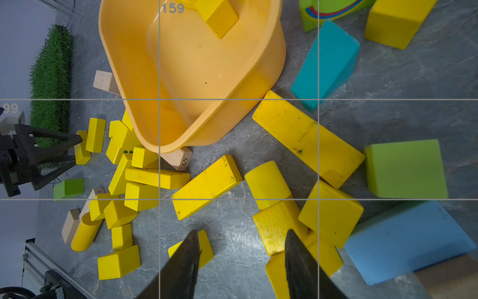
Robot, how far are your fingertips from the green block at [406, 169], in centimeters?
10.1cm
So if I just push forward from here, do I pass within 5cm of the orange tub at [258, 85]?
nope
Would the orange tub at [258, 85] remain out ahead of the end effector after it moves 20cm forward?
nope
